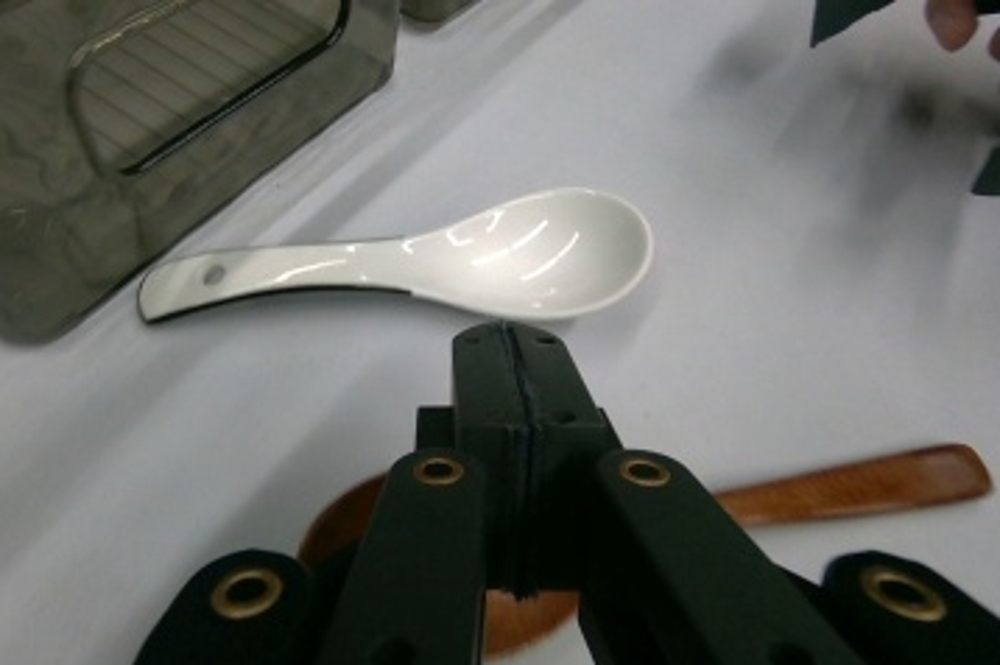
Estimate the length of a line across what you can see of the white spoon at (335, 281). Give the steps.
Real size ≈ 13.6 cm
Edges: (140, 306), (653, 242)
Size in pixels = √((653 − 140)² + (306 − 242)²) = 517 px
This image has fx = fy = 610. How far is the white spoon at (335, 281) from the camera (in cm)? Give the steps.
Depth = focal length × real size / size in pixels = 610 × 13.6 / 517 = 16.0 cm
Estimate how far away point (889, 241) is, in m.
0.22
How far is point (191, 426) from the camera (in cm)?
14.3
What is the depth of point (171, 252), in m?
0.17
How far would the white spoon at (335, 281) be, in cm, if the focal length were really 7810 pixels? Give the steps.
Depth = focal length × real size / size in pixels = 7810 × 13.6 / 517 = 205.4 cm
